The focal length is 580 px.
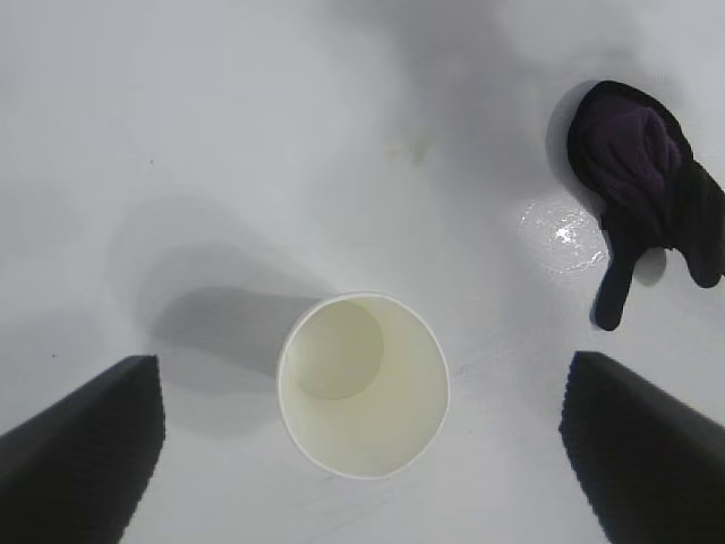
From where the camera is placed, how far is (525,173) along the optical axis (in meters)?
0.309

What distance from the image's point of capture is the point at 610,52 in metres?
0.314

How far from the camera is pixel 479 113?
0.989ft

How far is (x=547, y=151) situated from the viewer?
1.019 ft

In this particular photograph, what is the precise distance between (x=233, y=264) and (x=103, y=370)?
7.6 centimetres

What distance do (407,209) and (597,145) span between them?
4.35 inches

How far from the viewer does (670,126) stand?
0.324 meters

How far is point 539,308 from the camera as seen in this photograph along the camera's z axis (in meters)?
0.319

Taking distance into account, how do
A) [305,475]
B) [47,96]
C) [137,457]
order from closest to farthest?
[137,457] < [47,96] < [305,475]

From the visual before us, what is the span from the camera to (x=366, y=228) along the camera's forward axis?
295 mm

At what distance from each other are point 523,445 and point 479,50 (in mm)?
215

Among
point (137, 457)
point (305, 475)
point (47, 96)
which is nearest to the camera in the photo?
point (137, 457)

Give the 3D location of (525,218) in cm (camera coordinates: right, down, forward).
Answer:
(8.5, -2.2, 31.3)

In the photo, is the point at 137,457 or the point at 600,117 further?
the point at 600,117

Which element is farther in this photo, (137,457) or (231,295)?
(231,295)

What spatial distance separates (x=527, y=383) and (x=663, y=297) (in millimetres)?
92

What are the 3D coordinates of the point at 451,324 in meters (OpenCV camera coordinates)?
(0.045, 0.035, 0.310)

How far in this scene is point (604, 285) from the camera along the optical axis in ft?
1.068

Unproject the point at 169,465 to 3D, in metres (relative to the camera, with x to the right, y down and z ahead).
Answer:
(-0.095, 0.100, 0.282)

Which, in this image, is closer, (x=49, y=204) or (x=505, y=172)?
(x=49, y=204)

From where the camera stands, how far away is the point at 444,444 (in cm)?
31.6

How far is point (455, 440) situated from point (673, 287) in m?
0.151

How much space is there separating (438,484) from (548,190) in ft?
0.555
